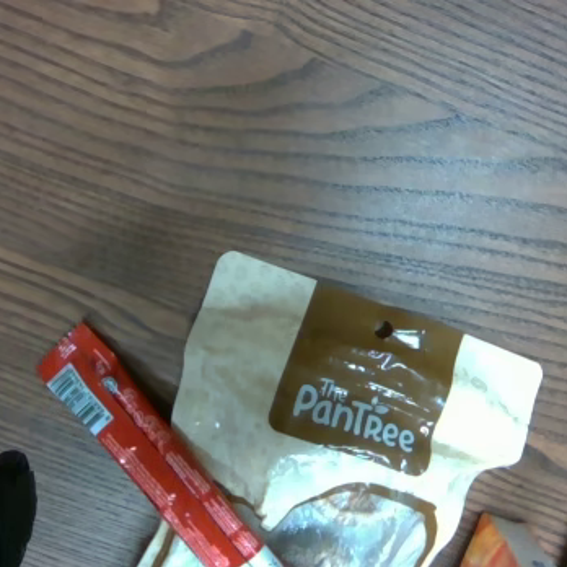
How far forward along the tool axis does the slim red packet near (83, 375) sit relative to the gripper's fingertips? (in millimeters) Approx. 122 millimeters
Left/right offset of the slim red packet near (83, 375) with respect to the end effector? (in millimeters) 97 millimeters left
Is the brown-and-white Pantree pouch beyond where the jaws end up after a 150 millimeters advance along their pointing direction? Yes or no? No
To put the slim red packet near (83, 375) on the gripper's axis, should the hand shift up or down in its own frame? Down
